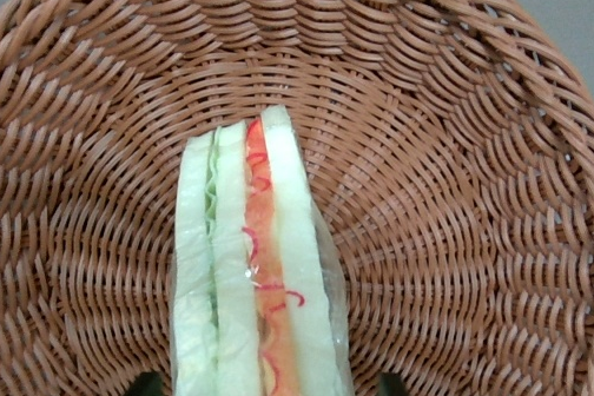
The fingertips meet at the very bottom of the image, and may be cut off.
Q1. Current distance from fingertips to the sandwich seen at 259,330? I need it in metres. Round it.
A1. 0.04 metres away.

